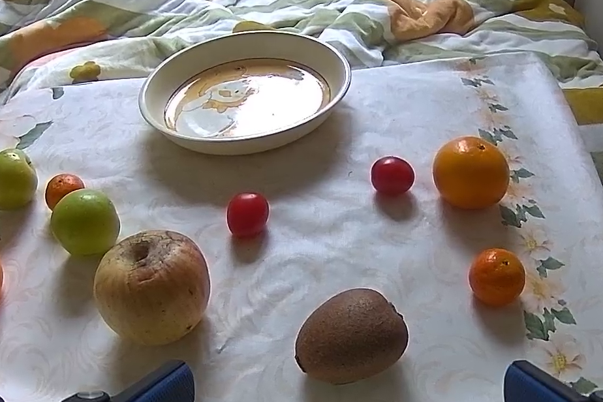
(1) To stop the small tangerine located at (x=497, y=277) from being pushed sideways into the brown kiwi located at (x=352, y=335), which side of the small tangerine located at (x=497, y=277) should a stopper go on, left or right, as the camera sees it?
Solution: left
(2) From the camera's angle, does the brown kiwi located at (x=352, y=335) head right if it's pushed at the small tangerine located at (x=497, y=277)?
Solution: yes
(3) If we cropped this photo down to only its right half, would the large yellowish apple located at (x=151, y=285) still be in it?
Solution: no
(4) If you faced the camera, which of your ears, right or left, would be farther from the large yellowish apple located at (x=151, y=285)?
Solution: left
